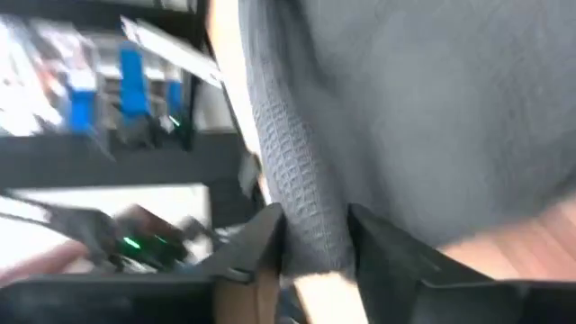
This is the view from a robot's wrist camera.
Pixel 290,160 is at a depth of 3.8 in.
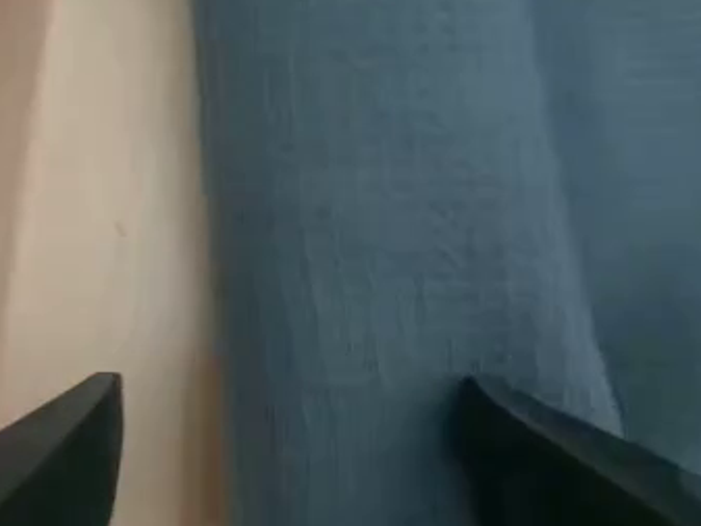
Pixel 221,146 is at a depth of 4.7 in.
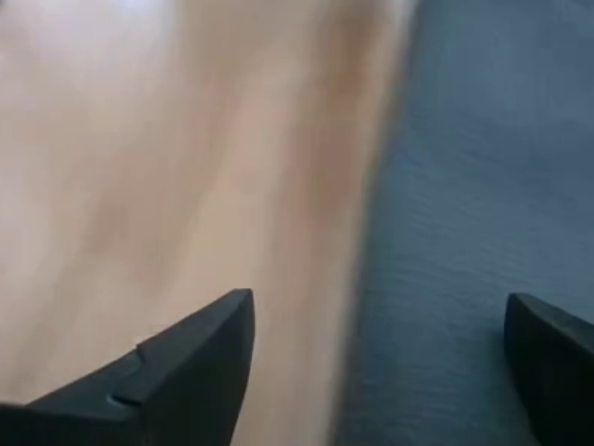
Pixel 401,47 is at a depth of 8.0 in.
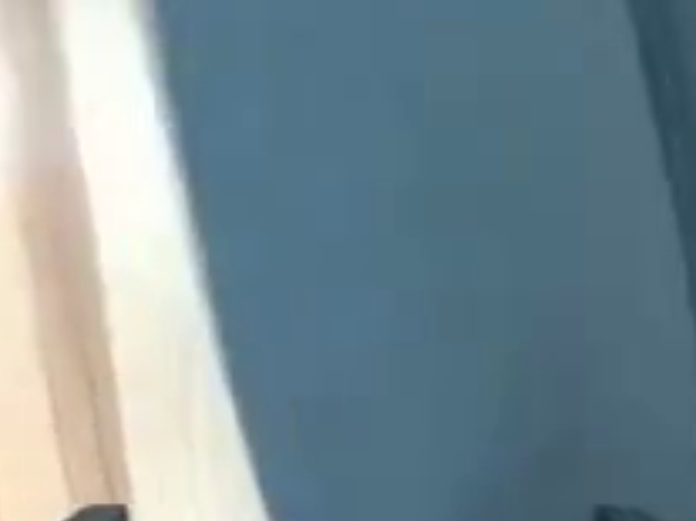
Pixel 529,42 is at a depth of 6.8 in.
